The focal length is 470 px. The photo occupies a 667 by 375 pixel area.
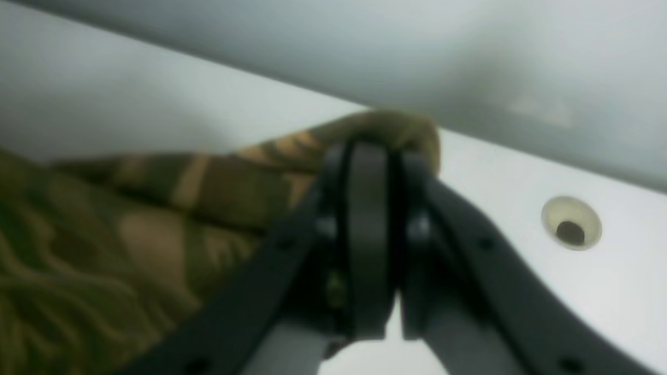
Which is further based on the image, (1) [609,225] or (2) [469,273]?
(1) [609,225]

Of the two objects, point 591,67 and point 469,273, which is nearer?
point 469,273

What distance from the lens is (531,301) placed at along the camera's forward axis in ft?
0.219

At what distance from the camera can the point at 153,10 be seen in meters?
0.615

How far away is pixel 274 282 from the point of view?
0.077 metres

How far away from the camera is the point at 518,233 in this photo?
0.465 meters

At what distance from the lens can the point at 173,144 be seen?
1.691 ft

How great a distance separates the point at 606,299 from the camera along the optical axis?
16.83 inches

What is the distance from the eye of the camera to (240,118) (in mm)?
536

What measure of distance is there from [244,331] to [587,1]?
0.475 metres

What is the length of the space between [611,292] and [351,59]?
382mm

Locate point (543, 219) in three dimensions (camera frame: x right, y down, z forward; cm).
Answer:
(22.3, 3.4, 47.4)

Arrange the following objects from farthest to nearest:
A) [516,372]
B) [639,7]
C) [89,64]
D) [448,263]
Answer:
[89,64], [639,7], [448,263], [516,372]

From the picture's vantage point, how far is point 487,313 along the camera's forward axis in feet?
0.220

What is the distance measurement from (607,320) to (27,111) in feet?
2.061

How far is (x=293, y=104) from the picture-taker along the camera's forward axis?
1.797 ft

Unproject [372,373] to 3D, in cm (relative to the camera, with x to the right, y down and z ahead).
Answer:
(3.4, 15.8, 39.2)

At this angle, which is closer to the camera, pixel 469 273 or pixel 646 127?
pixel 469 273

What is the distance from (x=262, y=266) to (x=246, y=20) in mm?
546

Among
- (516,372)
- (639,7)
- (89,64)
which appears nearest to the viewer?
(516,372)

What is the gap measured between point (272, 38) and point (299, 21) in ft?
0.155

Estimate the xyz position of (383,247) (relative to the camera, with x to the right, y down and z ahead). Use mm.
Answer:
(10, 12, 92)

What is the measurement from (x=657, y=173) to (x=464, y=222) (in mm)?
562
